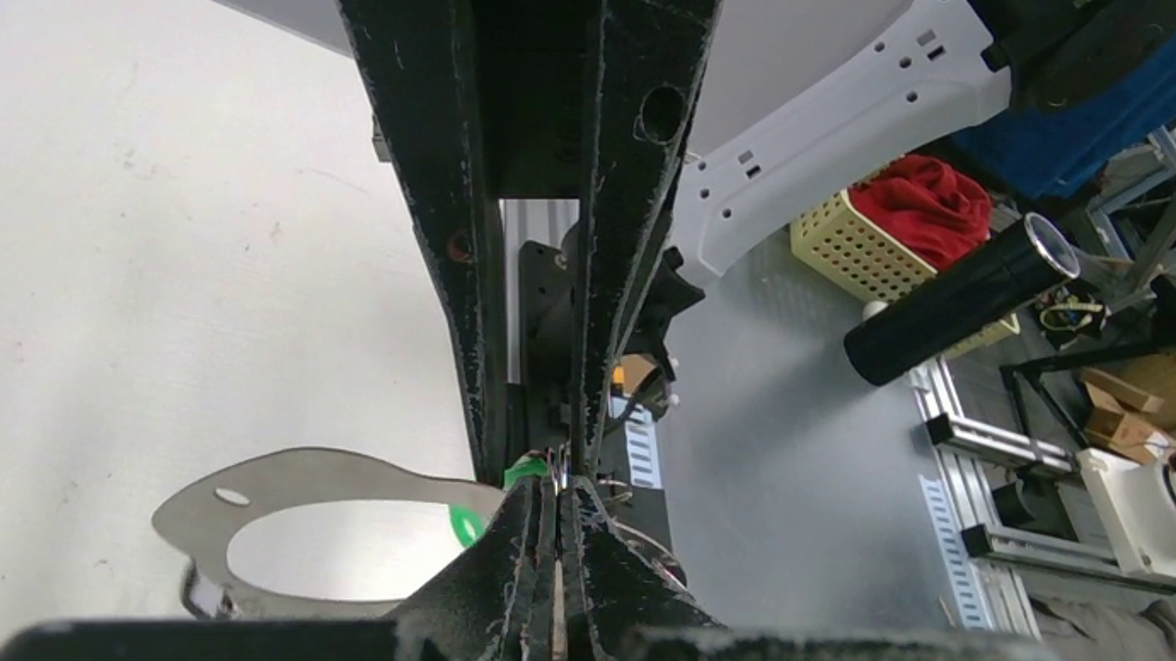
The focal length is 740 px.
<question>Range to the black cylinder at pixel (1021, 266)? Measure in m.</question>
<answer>0.645m</answer>
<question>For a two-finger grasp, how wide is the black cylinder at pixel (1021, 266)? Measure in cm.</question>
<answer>6.4cm</answer>
